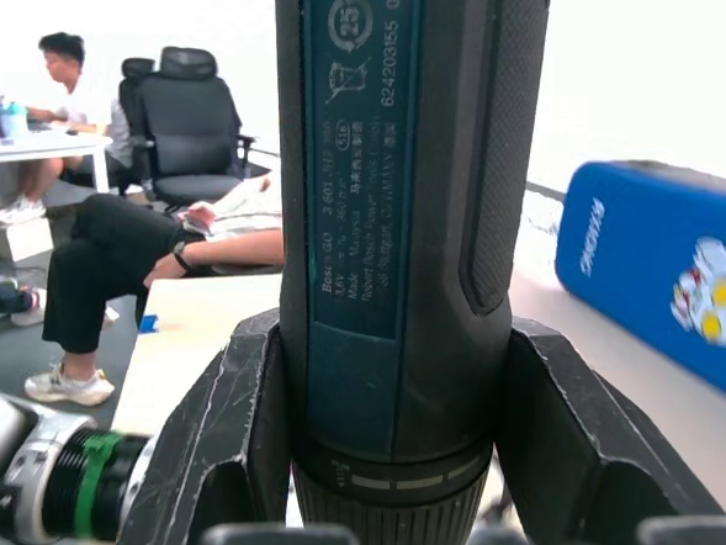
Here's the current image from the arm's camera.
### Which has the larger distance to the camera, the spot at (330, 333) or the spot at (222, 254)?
The spot at (222, 254), by depth.

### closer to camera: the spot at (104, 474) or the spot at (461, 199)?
That's the spot at (461, 199).

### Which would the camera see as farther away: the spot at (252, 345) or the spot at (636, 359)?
Farther: the spot at (636, 359)

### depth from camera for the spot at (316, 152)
The camera is 6.2 centimeters from the spot at (316, 152).

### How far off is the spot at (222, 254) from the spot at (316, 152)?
Approximately 105.7 centimeters.

